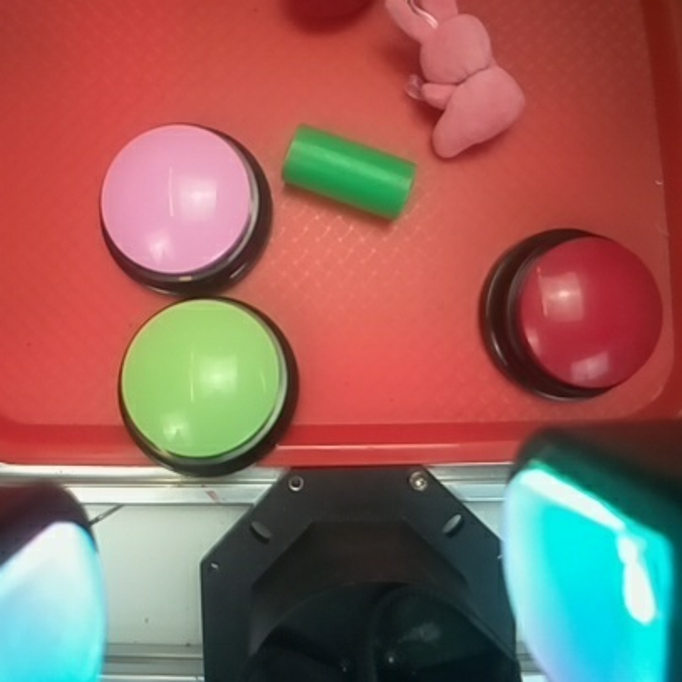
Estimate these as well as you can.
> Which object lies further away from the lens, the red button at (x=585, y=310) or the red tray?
The red tray
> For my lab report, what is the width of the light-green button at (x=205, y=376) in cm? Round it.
Roughly 8 centimetres
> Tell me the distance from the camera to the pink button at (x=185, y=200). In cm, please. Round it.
Roughly 25 centimetres
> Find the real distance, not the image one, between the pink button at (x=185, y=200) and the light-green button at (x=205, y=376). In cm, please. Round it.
Roughly 8 centimetres
